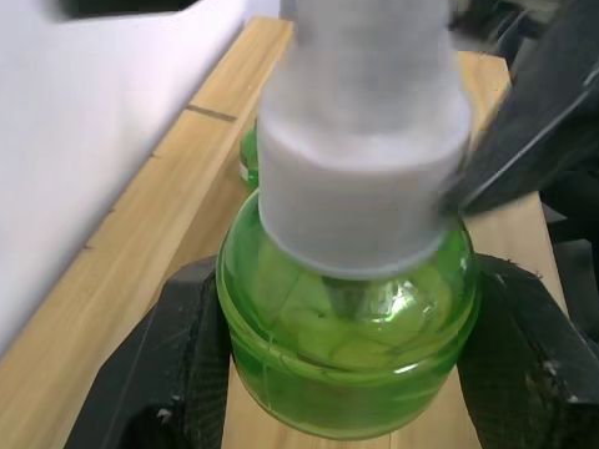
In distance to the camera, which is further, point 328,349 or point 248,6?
point 248,6

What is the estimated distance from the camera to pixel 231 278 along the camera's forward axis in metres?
0.072

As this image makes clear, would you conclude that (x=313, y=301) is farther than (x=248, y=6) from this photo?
No

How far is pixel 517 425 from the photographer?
0.066 metres

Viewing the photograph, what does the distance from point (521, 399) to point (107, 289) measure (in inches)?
9.80

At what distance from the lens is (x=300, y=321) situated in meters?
0.065

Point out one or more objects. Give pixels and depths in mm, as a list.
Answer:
- white cap (363, 156): 53 mm

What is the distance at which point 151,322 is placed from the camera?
67mm

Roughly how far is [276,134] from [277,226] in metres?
0.012

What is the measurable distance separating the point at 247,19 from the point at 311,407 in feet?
1.830

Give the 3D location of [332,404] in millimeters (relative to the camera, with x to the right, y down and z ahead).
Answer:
(5, 26, 71)

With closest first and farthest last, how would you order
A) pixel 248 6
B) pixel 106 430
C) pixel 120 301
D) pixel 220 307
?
1. pixel 106 430
2. pixel 220 307
3. pixel 120 301
4. pixel 248 6

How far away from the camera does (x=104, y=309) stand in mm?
263

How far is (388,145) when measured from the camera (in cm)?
5.3

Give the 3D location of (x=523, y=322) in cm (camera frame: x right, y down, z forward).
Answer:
(3.0, 1.3, 6.6)

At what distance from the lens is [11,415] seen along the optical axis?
0.220 m

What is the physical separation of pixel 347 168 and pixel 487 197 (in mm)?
27

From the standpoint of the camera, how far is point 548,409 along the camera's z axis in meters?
0.059
